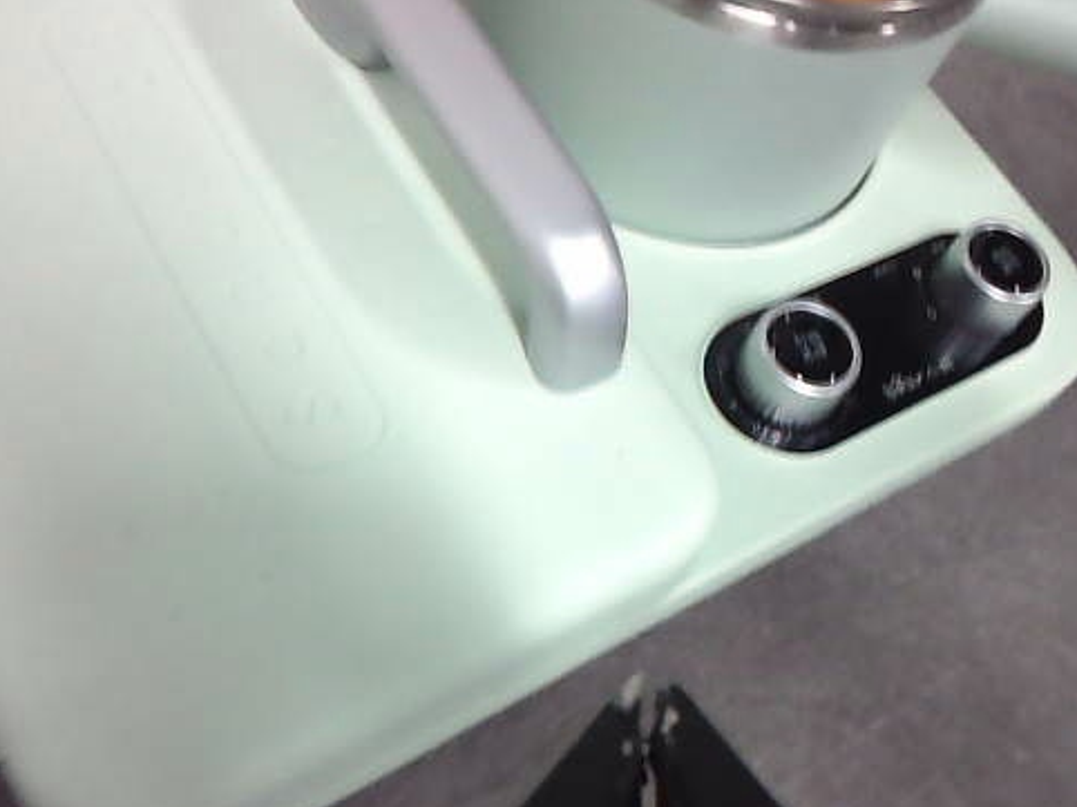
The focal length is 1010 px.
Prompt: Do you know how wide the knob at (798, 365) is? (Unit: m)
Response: 0.038 m.

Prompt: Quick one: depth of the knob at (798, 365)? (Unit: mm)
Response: 293 mm.

